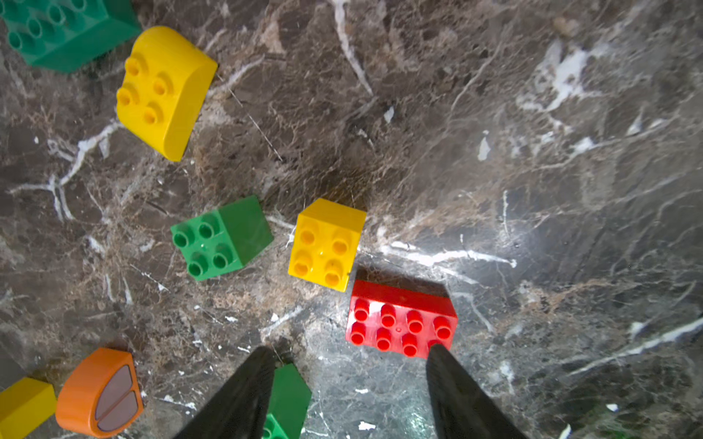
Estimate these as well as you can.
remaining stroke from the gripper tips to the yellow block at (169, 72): 3.3 inches
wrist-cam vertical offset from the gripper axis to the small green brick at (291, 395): 3.9 inches down
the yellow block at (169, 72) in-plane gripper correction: 3.8 inches to the left; 3.7 inches up
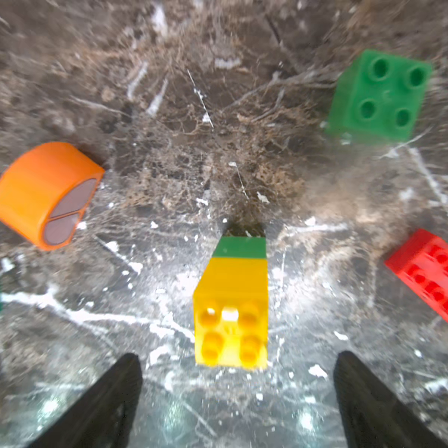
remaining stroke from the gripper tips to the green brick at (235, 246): 2.9 inches
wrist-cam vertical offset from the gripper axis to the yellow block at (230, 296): 0.6 inches up
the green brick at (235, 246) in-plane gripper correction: 0.1 inches to the left; 0.2 inches up
